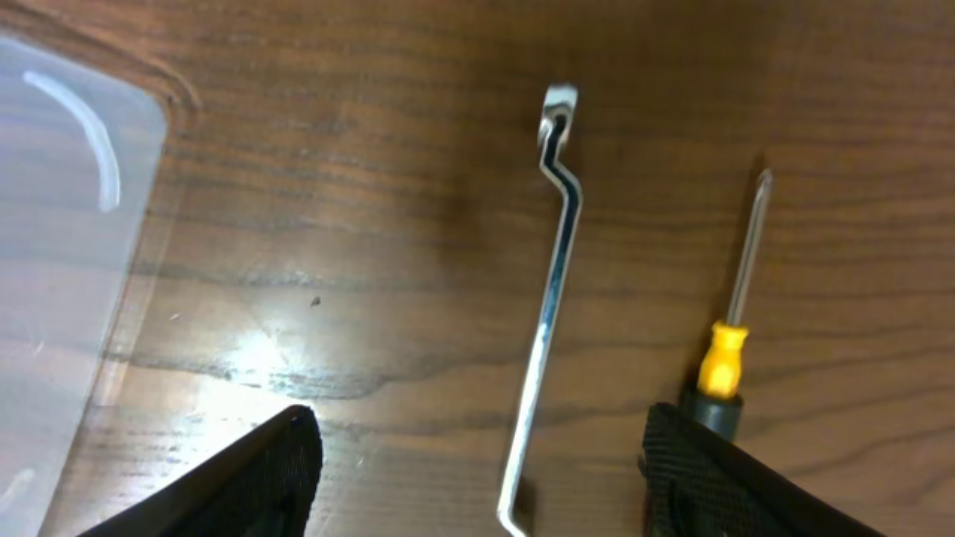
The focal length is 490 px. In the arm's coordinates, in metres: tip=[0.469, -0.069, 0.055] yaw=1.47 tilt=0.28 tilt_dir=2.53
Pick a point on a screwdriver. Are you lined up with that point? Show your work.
Screwdriver: pixel (711, 400)
Going straight down, the gripper lands at: (446, 336)
Error right in the picture ~ 0.085 m
Error up in the picture ~ -0.021 m
Picture right, in the arm's axes = (cos(yaw), sin(yaw)) = (cos(1.47), sin(1.47)) = (0.101, 0.995)
Picture up, in the arm's axes = (-sin(yaw), cos(yaw)) = (-0.995, 0.101)
Move = error right * picture right + error up * picture up = 0.085 * (0.101, 0.995) + (-0.021) * (-0.995, 0.101) = (0.029, 0.082) m
Target = tip + move = (0.469, -0.069) + (0.029, 0.082) = (0.498, 0.013) m
Length of the move = sqrt(0.029**2 + 0.082**2) = 0.087 m
Lined up (within 0.02 m)? 0.087 >= 0.02, so no
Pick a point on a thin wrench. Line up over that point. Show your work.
Thin wrench: pixel (561, 94)
Going straight down, the gripper lands at: (446, 336)
Error right in the picture ~ 0.036 m
Error up in the picture ~ 0.076 m
Picture right, in the arm's axes = (cos(yaw), sin(yaw)) = (cos(1.47), sin(1.47)) = (0.101, 0.995)
Picture up, in the arm's axes = (-sin(yaw), cos(yaw)) = (-0.995, 0.101)
Move = error right * picture right + error up * picture up = 0.036 * (0.101, 0.995) + 0.076 * (-0.995, 0.101) = (-0.072, 0.043) m
Target = tip + move = (0.469, -0.069) + (-0.072, 0.043) = (0.397, -0.026) m
Length of the move = sqrt((-0.072)**2 + 0.043**2) = 0.084 m
Lined up before the move (within 0.02 m)? 0.084 >= 0.02, so no
